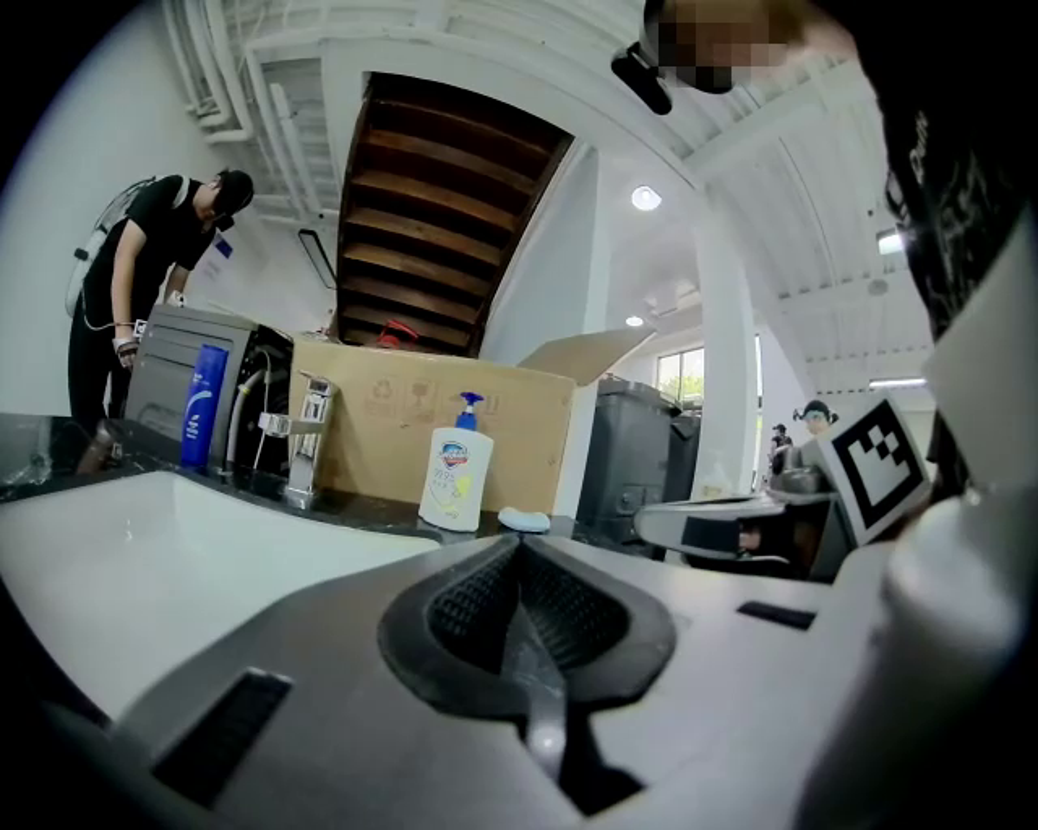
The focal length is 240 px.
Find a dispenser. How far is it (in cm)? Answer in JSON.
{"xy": [454, 472], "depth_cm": 33.2}
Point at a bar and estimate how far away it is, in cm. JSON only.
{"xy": [524, 521], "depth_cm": 38.3}
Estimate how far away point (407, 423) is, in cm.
38.6
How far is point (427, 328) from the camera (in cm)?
221.8
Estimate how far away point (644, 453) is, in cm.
104.7
